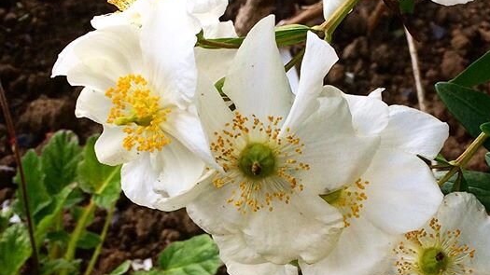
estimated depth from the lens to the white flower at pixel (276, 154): 35.7cm
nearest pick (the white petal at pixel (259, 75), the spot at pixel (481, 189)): the white petal at pixel (259, 75)
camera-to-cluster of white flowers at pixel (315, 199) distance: 36.2cm
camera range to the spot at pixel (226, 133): 35.4cm
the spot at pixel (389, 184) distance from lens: 36.7cm
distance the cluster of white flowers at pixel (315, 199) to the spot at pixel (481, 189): 9.0cm
